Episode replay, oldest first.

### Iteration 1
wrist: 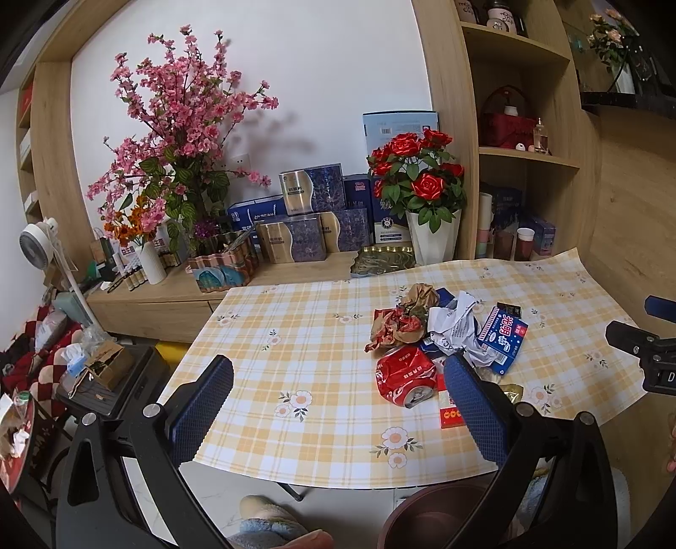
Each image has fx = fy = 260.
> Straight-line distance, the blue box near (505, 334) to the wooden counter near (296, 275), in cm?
67.3 centimeters
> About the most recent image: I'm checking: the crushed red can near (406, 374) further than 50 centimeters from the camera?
no
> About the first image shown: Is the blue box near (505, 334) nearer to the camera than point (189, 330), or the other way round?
the blue box near (505, 334)

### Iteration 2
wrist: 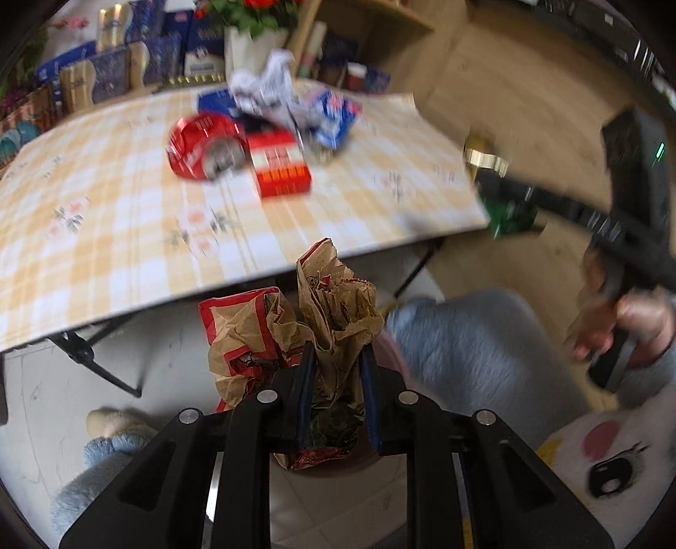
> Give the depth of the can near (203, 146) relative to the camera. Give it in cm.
21.7 centimeters
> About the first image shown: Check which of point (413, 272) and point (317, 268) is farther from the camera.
point (317, 268)
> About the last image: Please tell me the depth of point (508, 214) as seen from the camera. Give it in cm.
14.8 centimeters
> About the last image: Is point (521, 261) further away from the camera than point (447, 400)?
yes
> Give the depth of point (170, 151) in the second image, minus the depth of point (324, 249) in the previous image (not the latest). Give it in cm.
-70.8 centimeters
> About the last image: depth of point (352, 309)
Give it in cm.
13.2 centimeters
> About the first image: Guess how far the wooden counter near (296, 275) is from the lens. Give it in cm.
88.1 centimeters
